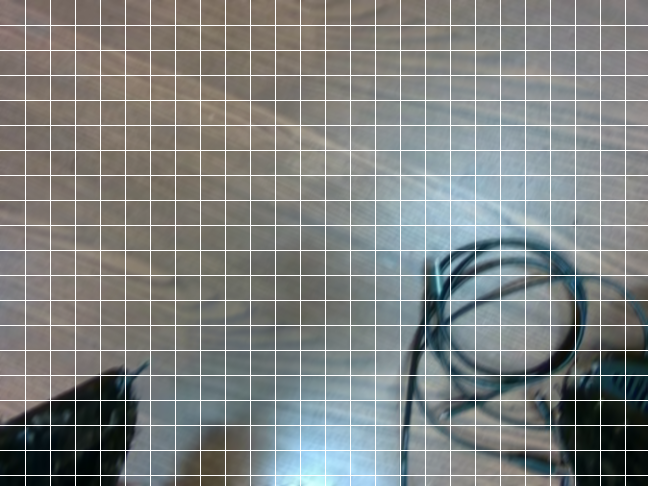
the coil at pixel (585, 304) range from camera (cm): 35.0
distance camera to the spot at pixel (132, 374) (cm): 39.2
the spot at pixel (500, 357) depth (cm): 36.1
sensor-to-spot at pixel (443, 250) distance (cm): 36.5
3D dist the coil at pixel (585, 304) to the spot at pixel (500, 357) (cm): 8.3
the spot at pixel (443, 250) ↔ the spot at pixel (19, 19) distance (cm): 41.9
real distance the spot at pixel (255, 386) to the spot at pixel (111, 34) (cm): 33.0
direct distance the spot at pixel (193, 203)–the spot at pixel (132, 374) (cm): 15.8
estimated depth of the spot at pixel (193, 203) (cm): 38.6
